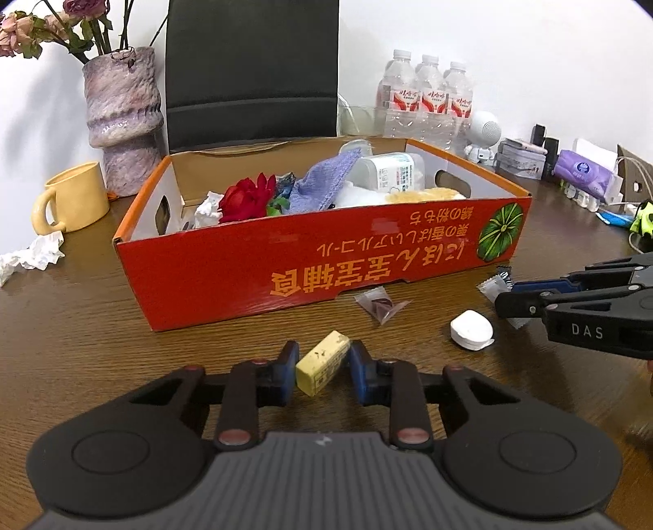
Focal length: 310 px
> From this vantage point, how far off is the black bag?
~13.9 inches
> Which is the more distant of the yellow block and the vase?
the vase
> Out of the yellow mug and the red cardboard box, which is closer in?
the red cardboard box
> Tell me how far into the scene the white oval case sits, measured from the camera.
~6.9 inches
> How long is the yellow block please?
~1.4 inches
